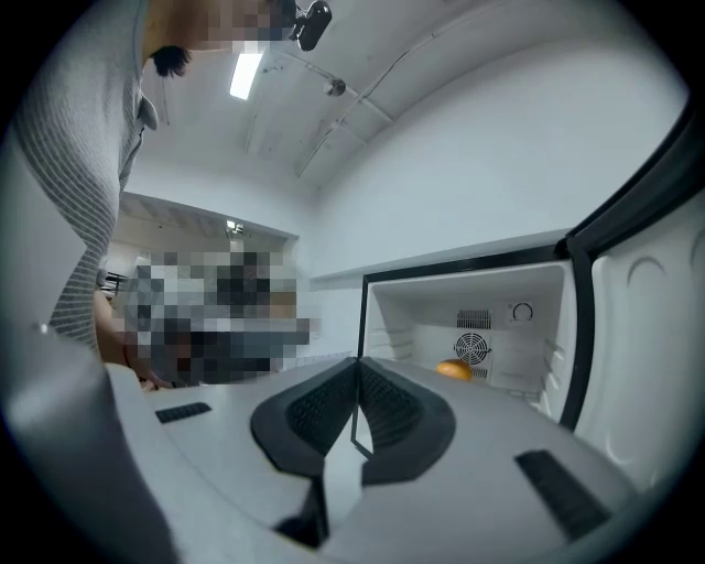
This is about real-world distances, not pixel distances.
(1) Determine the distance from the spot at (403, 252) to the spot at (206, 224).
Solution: My estimate is 408cm.
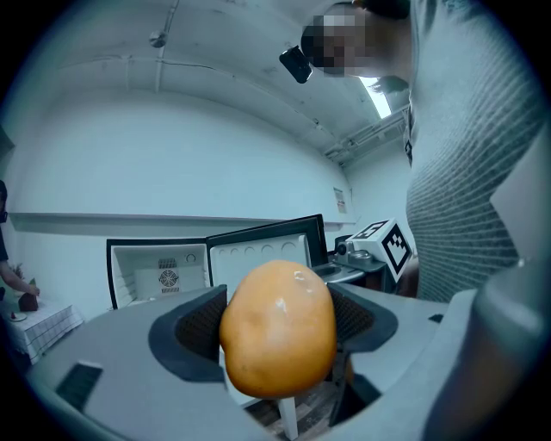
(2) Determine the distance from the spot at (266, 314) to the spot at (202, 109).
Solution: My estimate is 226cm.
